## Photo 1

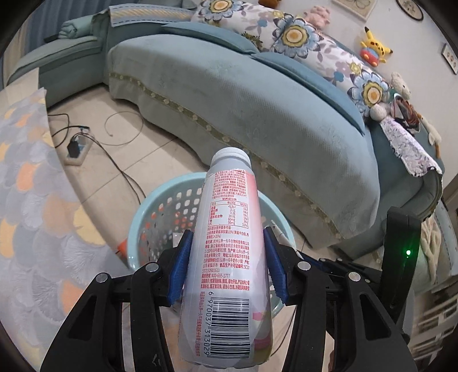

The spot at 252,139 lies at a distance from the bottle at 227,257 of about 21.4 inches.
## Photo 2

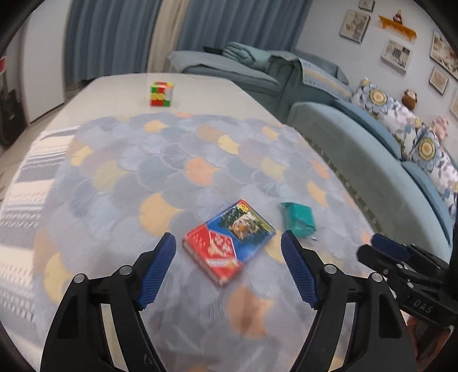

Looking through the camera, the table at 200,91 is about 21.6 inches away.
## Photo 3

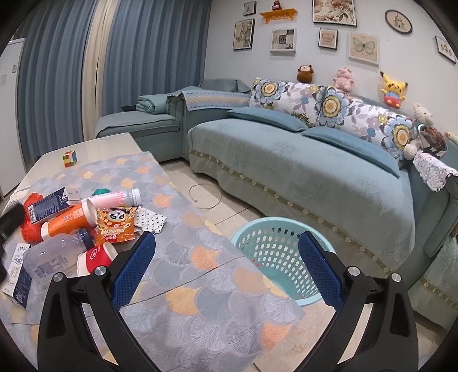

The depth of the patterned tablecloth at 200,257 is 10.6 inches.
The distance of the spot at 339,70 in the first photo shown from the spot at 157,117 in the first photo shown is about 39.4 inches.
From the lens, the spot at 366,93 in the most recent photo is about 37.7 inches away.
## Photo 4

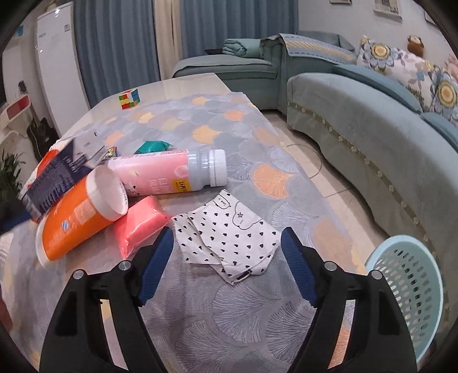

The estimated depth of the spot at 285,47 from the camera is 30.6 inches.
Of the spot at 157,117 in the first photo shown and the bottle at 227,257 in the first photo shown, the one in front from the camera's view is the bottle at 227,257 in the first photo shown.
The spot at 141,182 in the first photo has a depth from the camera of 24.8 inches.
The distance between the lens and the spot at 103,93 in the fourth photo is 60.6 inches.
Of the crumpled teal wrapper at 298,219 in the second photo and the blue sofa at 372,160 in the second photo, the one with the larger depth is the blue sofa.
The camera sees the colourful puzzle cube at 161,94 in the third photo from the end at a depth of 14.9 inches.
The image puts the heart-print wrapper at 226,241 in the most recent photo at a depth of 5.8 inches.
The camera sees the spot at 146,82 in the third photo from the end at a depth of 20.8 inches.
